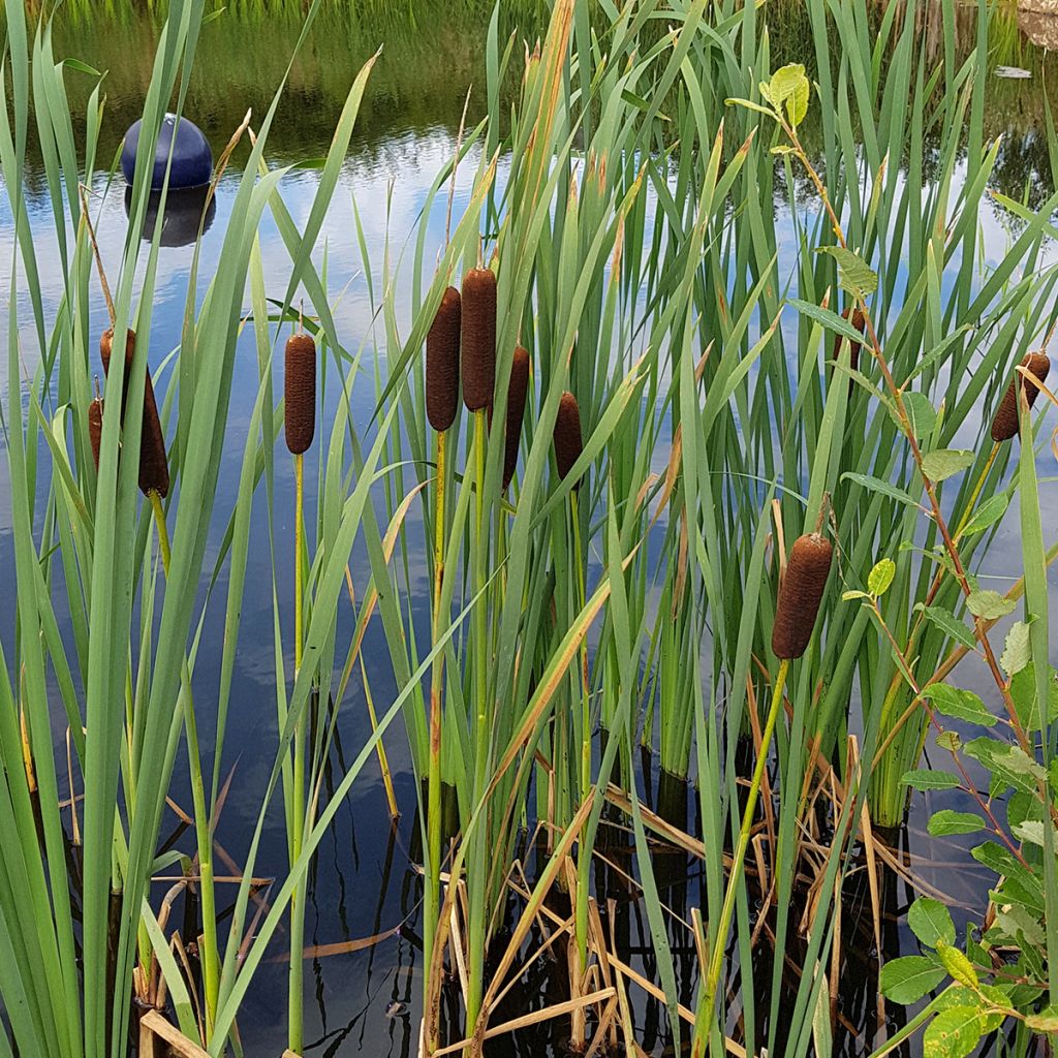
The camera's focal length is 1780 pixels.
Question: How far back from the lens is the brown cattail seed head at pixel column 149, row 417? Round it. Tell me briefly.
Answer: 1.5 meters or so.

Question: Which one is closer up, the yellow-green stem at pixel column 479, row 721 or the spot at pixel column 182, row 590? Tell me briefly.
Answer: Looks like the spot at pixel column 182, row 590.

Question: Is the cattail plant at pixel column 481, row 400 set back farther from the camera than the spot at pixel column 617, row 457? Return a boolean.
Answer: false

